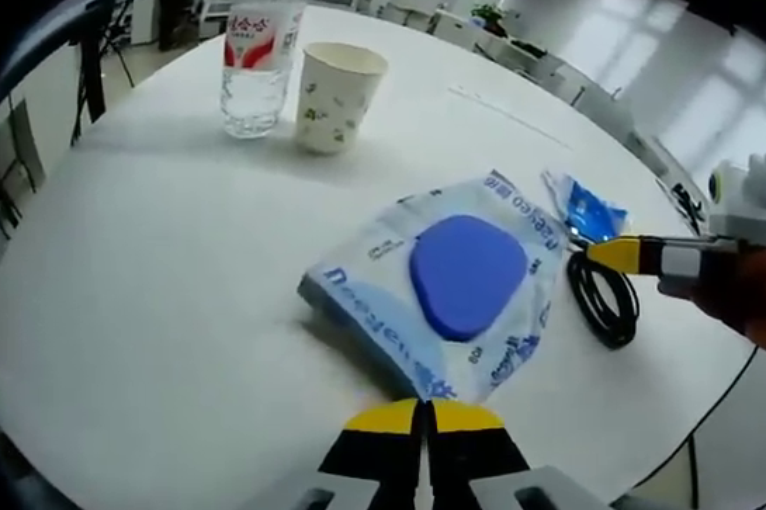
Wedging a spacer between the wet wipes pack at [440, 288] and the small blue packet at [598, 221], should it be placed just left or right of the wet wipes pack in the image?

right

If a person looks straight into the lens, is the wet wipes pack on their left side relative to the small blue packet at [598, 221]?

no

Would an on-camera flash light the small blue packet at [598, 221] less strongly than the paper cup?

yes

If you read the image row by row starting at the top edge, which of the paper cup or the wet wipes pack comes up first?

the paper cup

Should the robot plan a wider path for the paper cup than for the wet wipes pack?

no

